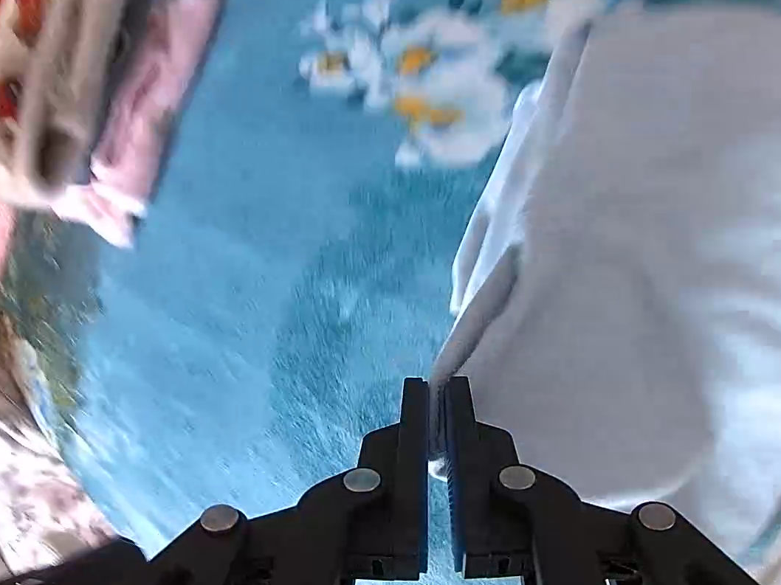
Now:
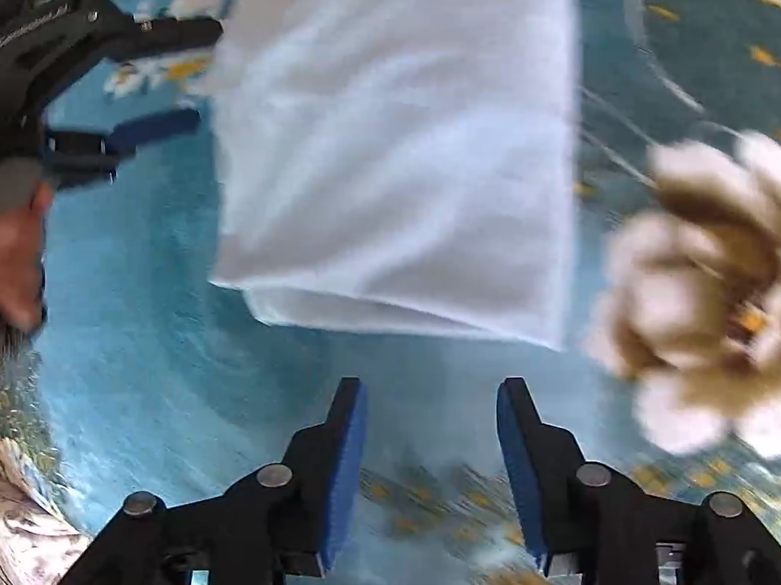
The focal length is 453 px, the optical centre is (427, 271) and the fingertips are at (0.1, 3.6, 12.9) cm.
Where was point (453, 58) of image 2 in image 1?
out of view
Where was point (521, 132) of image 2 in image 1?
out of view
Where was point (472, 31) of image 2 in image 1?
out of view
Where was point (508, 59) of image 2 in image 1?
out of view
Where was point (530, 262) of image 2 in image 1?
[728, 535]
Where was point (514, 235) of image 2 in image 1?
[729, 509]
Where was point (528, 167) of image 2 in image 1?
[776, 459]
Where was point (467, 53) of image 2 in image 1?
out of view
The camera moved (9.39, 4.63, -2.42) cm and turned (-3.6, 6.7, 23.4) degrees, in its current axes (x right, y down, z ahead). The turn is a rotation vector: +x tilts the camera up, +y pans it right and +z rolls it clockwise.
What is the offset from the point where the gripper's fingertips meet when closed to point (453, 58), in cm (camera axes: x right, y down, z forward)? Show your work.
Match in image 1: out of view, so can't triangulate
Depth: about 14.6 cm
Right of the camera: about 0.9 cm
Down from the camera: about -7.5 cm
Offset = (right, down, depth) - fingertips = (0.9, -7.5, 14.6) - (0.1, 3.6, 12.9) = (0.8, -11.1, 1.7) cm
Between the fingers? no
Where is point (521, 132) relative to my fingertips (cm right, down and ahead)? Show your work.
Match in image 1: out of view, so can't triangulate
Depth: about 15.3 cm
Right of the camera: about 3.3 cm
Down from the camera: about -5.0 cm
Offset = (right, down, depth) - fingertips = (3.3, -5.0, 15.3) - (0.1, 3.6, 12.9) = (3.2, -8.6, 2.4) cm
Between the fingers? no
